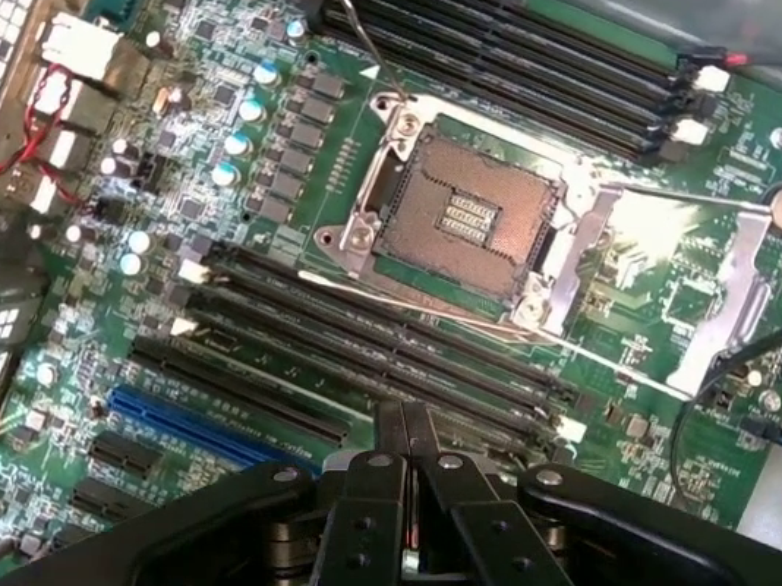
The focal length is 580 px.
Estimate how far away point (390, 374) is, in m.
0.222
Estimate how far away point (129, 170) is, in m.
0.226
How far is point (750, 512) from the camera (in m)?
0.222
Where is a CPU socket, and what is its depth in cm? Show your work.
Pixel: (467, 216)
Endpoints: (398, 187), (540, 247)
Span in the image = √((540 − 398)² + (247 − 187)²) = 154 px
Actual span ≈ 5.9 cm
Distance from the camera = focal length × actual span / span in the image = 580 × 5.9 / 154 = 22.2 cm
